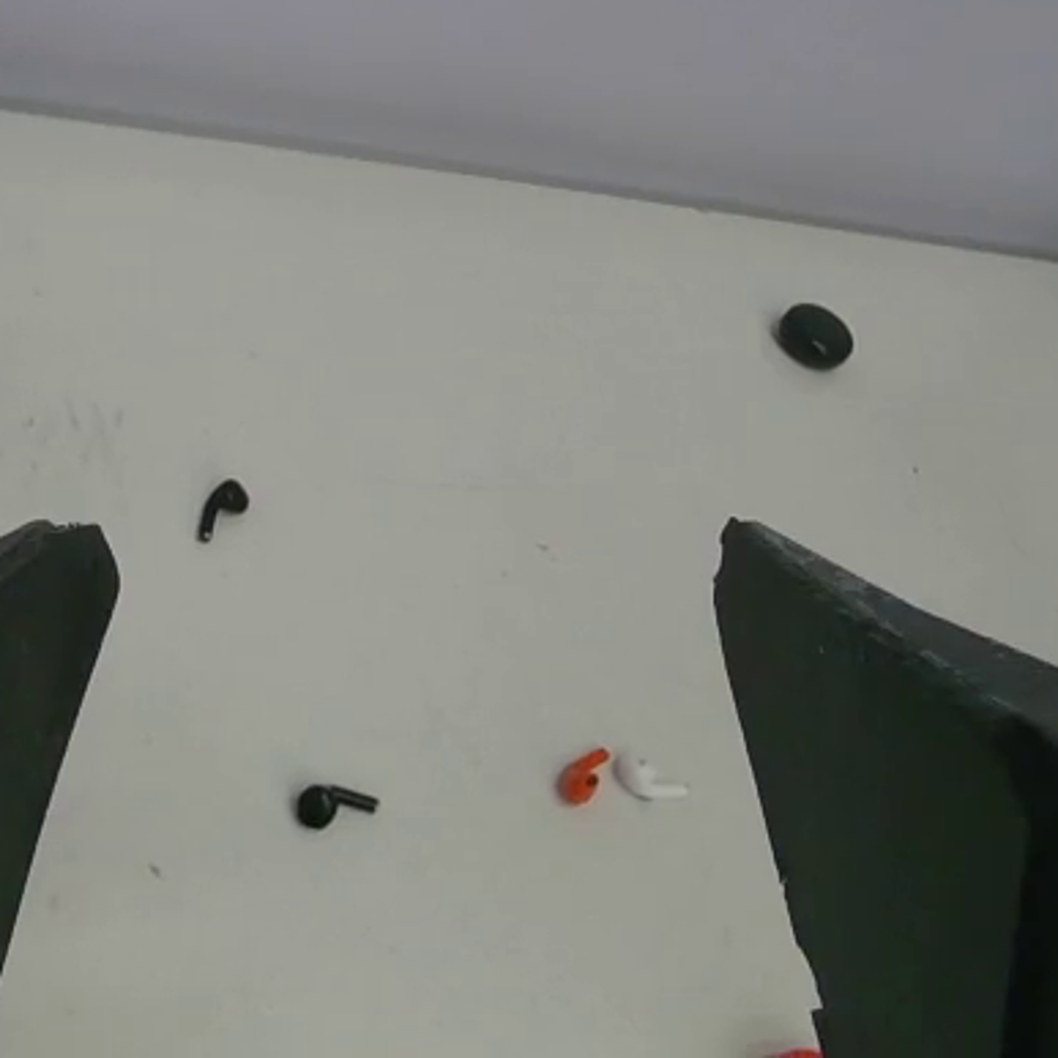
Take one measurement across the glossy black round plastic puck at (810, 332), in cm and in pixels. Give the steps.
Physical size: about 4.7 cm
Edges: (788, 310), (840, 362)
Size in the image = sqrt((840 - 788)^2 + (362 - 310)^2) = 74 px
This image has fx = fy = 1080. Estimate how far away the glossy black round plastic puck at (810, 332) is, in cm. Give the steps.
Depth = focal length * physical size / size in the image = 1080 * 4.7 / 74 = 68.6 cm
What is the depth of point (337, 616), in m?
0.47
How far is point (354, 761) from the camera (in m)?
0.42
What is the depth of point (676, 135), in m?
0.76
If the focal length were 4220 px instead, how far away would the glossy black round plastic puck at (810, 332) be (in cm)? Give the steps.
Depth = focal length * physical size / size in the image = 4220 * 4.7 / 74 = 268.0 cm
